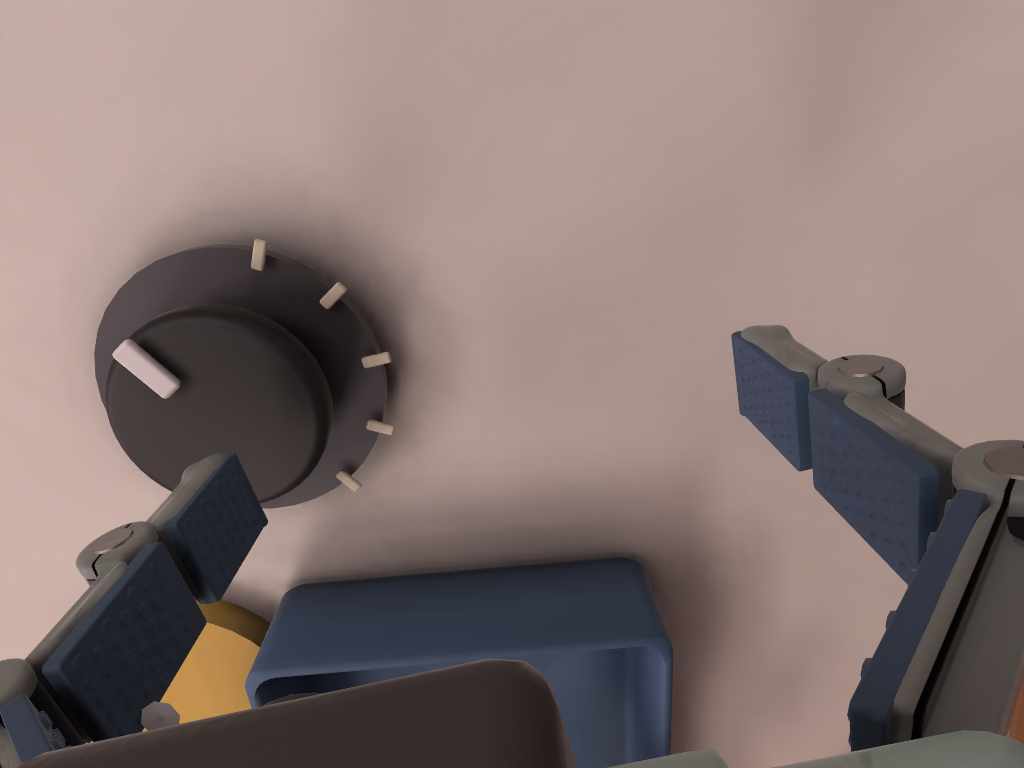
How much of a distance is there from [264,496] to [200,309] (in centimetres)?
6.5

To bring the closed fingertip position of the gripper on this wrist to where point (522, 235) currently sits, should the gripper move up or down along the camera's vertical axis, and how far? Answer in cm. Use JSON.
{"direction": "up", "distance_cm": 6.5}

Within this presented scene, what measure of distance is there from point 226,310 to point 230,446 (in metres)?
0.04

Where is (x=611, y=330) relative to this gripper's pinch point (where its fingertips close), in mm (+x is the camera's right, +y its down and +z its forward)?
(44, -33, 60)

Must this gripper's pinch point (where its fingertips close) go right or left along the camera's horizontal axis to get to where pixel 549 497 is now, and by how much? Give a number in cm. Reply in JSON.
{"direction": "right", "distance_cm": 2.2}

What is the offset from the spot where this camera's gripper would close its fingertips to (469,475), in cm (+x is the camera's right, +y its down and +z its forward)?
(-1.1, 2.4, 8.2)

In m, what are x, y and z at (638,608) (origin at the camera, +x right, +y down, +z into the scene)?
(0.049, 0.087, 0.239)

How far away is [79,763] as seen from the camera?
0.03m

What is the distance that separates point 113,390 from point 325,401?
6.4 centimetres

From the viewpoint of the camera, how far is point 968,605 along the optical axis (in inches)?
2.91

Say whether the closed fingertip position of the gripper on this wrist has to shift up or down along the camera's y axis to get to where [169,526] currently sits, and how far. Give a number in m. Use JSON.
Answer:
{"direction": "down", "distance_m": 0.019}

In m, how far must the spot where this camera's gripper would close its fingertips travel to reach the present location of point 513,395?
0.07

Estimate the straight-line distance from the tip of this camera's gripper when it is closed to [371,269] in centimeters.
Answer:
8.5

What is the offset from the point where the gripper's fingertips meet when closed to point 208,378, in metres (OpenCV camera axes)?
(-0.088, -0.015, 0.020)

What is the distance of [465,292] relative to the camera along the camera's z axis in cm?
22.4

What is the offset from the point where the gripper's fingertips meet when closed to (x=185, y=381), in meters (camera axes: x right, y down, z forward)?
(-0.095, -0.014, 0.020)

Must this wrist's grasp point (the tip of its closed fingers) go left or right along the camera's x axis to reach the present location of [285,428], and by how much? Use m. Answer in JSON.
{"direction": "left", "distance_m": 0.066}

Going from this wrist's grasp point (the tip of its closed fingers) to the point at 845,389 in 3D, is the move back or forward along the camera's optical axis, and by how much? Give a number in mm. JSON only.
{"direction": "back", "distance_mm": 48}

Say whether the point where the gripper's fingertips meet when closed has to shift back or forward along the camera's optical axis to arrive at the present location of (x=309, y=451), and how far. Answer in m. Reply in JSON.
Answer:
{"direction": "forward", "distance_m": 0.031}

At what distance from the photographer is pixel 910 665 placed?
6.8 centimetres
